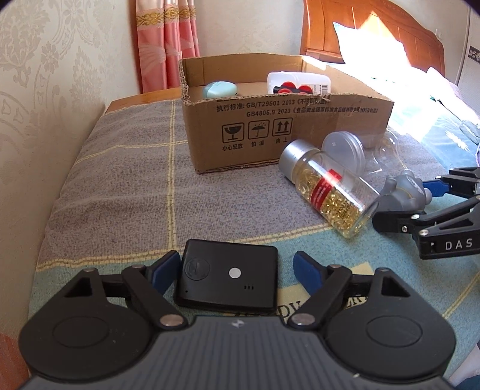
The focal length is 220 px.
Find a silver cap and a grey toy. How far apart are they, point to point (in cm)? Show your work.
Silver cap: at (297, 148), depth ≈ 18.9 cm
Grey toy: at (404, 193), depth ≈ 15.8 cm
Gap across the image ≈ 10.3 cm
Depth gap = 18.9 - 15.8 = 3.1 cm
Distance = √(gap across the image² + depth gap²) = √(10.3² + 3.1²) = 10.8 cm
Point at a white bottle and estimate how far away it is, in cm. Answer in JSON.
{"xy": [320, 84], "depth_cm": 28.9}
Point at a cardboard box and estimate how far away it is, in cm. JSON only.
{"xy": [245, 129], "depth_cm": 19.4}
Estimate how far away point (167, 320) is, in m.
0.06
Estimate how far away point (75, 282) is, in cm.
7.1
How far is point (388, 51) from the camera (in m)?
1.02
